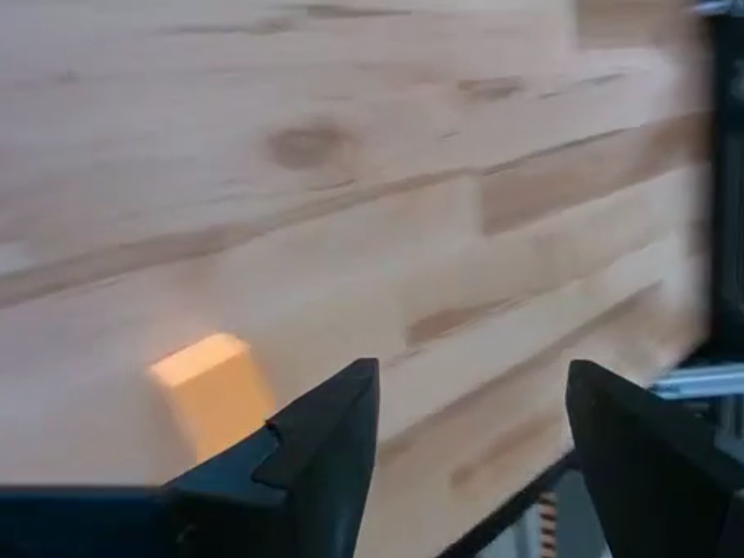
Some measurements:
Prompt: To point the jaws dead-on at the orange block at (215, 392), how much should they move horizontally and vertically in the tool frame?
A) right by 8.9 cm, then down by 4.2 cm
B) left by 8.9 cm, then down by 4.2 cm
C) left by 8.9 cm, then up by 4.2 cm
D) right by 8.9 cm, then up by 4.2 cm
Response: B) left by 8.9 cm, then down by 4.2 cm

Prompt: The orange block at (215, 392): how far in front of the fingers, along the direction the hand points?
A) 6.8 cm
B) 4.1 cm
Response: A) 6.8 cm

